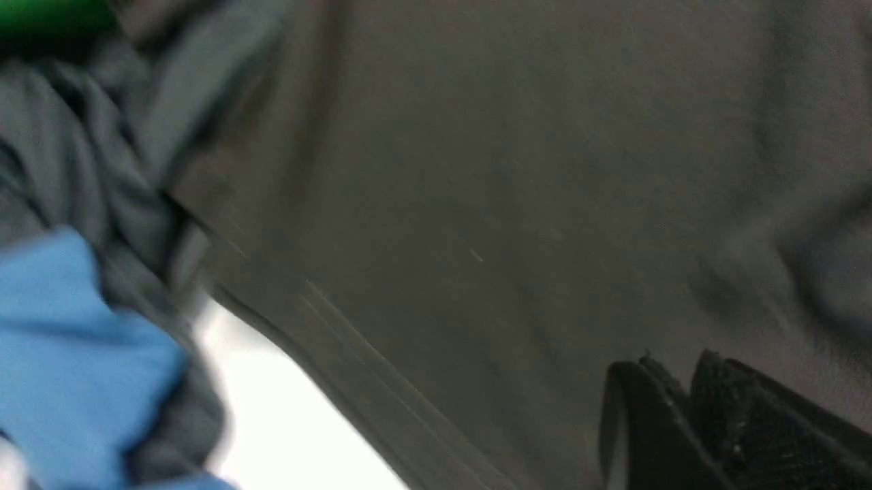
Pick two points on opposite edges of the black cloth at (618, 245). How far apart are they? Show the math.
Real span ~ 21.8 cm
Endpoints: (215, 245), (842, 245)
Span in the image = 842 - 215 = 627 px
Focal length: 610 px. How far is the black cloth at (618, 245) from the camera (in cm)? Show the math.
Depth = focal length * real span / span in the image = 610 * 21.8 / 627 = 21.2 cm
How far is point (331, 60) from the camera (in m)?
0.241
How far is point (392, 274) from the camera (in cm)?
22.6
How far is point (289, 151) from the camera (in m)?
0.242
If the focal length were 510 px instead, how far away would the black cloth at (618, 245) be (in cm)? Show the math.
Depth = focal length * real span / span in the image = 510 * 21.8 / 627 = 17.7 cm
